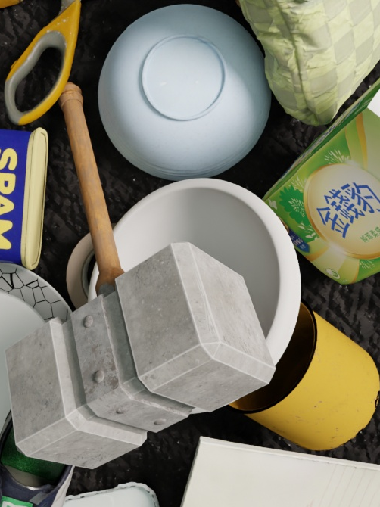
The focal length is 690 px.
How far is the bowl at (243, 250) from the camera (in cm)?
53.4
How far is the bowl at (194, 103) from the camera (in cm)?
57.0
